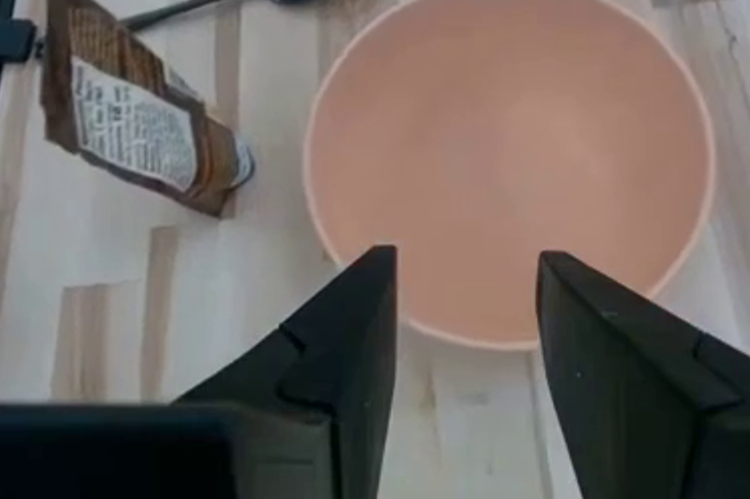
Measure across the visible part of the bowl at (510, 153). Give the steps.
True size: about 14.7 cm
Opposite edges: (323, 241), (691, 76)
Apparent size = sqrt((691 - 323)^2 + (241 - 76)^2) = 403 px
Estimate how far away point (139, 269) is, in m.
0.317
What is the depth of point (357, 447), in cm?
7.2
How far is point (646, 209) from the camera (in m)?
0.257
